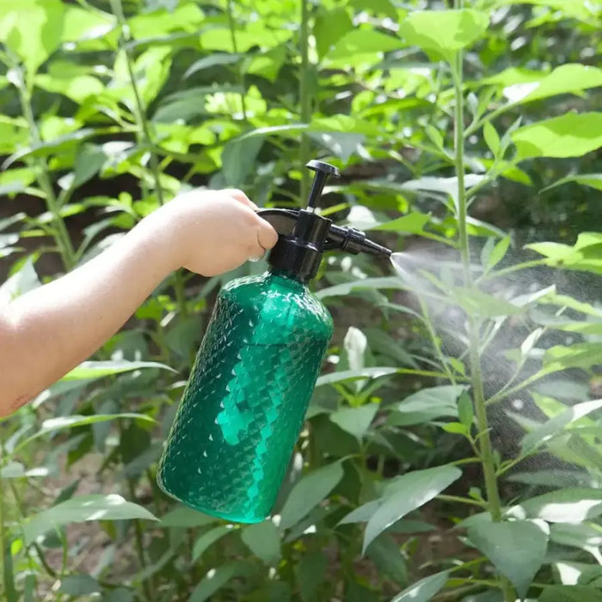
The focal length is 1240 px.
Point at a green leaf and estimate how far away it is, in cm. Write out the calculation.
Pixel: (79, 421)
Edges: (17, 445), (153, 418)
Size in pixels = sqrt((153 - 17)^2 + (445 - 418)^2) = 139 px
Actual size: about 13.8 cm
Distance = focal length * actual size / size in pixels = 1240 * 13.8 / 139 = 123.1 cm
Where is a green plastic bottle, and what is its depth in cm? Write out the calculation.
Pixel: (255, 372)
Edges: (204, 512), (333, 168)
Size in pixels = sqrt((333 - 204)^2 + (512 - 168)^2) = 367 px
Actual size: about 29.2 cm
Distance = focal length * actual size / size in pixels = 1240 * 29.2 / 367 = 98.7 cm
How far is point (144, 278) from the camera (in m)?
0.939
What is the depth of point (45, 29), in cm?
151.7
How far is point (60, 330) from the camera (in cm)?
90.9
